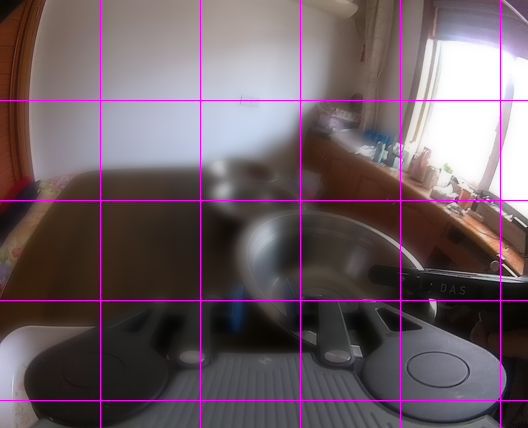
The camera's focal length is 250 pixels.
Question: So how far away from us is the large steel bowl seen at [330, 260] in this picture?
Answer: The large steel bowl seen at [330, 260] sits about 23.6 centimeters away.

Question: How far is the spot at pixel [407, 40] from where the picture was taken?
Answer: About 123.6 centimeters from the camera.

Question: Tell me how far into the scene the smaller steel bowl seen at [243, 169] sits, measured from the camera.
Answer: Approximately 45.9 centimeters.

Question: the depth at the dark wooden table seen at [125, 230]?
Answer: Roughly 27.9 centimeters.

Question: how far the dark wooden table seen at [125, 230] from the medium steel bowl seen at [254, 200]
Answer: Looks like 18.8 centimeters.

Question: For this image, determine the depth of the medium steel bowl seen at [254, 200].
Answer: That's 36.1 centimeters.

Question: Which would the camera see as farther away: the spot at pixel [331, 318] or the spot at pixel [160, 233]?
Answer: The spot at pixel [160, 233] sits farther back.

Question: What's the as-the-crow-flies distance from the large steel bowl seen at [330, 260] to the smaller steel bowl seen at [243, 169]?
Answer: That's roughly 28.7 centimeters.

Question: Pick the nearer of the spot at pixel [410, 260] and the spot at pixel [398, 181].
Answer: The spot at pixel [410, 260] is the nearer one.

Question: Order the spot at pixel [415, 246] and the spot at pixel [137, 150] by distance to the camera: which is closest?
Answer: It's the spot at pixel [415, 246].

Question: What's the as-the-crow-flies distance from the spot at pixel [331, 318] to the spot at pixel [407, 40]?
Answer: Around 217.8 centimeters.

